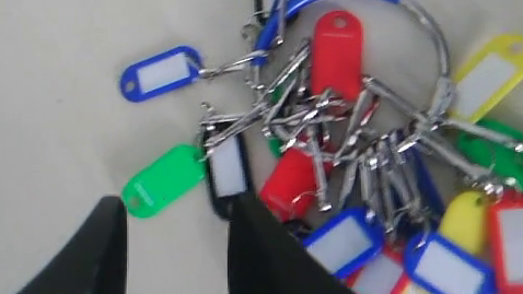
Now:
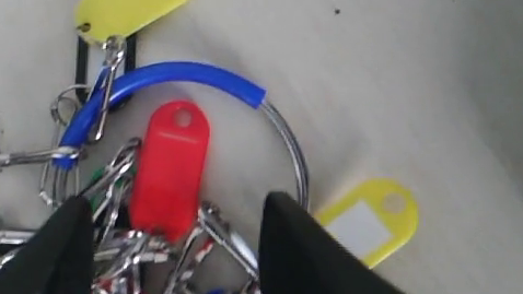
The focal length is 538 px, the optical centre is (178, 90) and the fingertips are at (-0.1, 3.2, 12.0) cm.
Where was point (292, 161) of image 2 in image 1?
[431, 36]
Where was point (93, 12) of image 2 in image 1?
out of view
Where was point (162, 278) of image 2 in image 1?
[343, 128]
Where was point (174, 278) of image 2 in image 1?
[352, 126]
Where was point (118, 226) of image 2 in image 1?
[305, 97]
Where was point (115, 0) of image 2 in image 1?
out of view
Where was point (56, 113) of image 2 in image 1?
[245, 35]
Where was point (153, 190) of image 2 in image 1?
[326, 72]
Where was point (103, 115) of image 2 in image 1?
[282, 26]
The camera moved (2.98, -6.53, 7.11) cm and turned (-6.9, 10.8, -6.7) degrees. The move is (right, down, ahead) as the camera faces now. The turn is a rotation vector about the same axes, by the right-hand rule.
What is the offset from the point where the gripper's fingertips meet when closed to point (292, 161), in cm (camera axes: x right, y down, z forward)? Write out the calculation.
Match in image 1: (431, 36)
Lens distortion: small
With the camera's turn undone = (431, 36) rotated by (6.9, -10.8, 6.7) degrees = (327, -2)
Parallax in y = -2 - 161 = -163 px
Pixels from centre = -2 - 90 = -92 px
Depth = (focal length * move down - pixels from centre * move ahead) / parallax = (538 * (-6.53) - (-92) * 7.11) / (-163) = (-3513.14 - (-654.12)) / (-163) = -2859.02 / (-163) = 17.5 cm
Right of the camera = (x - centre x) * depth / focal length = (292 - 178) * 17.5 / 538 = 3.7 cm
Down from the camera = (y - centre y) * depth / focal length = (161 - 90) * 17.5 / 538 = 2.3 cm
From the fingertips = (right, down, depth) - fingertips = (3.7, 2.3, 17.5) - (-0.1, 3.2, 12.0) = (3.8, -0.9, 5.5) cm
Between the fingers? no
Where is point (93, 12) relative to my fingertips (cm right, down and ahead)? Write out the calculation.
Match in image 1: out of view, so can't triangulate
Depth: about 18.6 cm
Right of the camera = (x - centre x) * depth / focal length = (93 - 178) * 18.6 / 538 = -2.9 cm
Down from the camera = (y - centre y) * depth / focal length = (12 - 90) * 18.6 / 538 = -2.7 cm
From the fingertips = (right, down, depth) - fingertips = (-2.9, -2.7, 18.6) - (-0.1, 3.2, 12.0) = (-2.8, -5.9, 6.6) cm
Between the fingers? no
